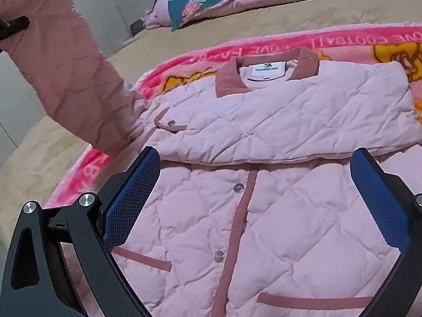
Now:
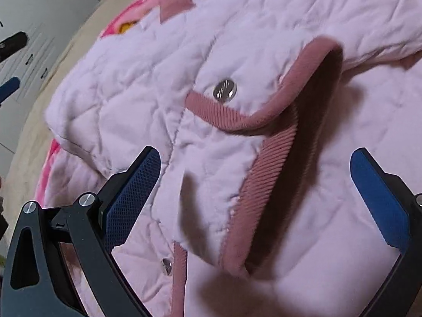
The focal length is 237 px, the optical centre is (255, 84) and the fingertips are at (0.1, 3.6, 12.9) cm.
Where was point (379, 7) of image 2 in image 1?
[372, 124]
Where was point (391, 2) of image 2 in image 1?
[380, 121]
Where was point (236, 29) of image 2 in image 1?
[283, 120]
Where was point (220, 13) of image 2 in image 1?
[271, 104]
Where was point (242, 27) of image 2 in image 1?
[288, 121]
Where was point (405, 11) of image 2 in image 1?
[387, 128]
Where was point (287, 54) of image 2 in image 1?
[317, 146]
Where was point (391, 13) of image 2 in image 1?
[378, 129]
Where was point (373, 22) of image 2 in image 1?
[366, 134]
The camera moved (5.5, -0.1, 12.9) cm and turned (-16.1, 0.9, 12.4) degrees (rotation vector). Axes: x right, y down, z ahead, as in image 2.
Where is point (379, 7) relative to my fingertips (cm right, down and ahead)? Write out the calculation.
Match in image 1: (372, 124)
Lens distortion: too large to triangulate
Depth ≈ 16.0 cm
Right of the camera ≈ 9.7 cm
Down from the camera ≈ -6.1 cm
Offset = (right, down, depth) − fingertips = (9.7, -6.1, 16.0) − (0.1, 3.6, 12.9) = (9.6, -9.7, 3.1) cm
Would the fingertips close on that exact spot? no
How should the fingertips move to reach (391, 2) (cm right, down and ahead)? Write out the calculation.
Match in image 1: (380, 121)
Lens distortion: too large to triangulate
Depth ≈ 15.8 cm
Right of the camera ≈ 10.8 cm
Down from the camera ≈ -6.6 cm
Offset = (right, down, depth) − fingertips = (10.8, -6.6, 15.8) − (0.1, 3.6, 12.9) = (10.7, -10.2, 2.9) cm
Would the fingertips close on that exact spot? no
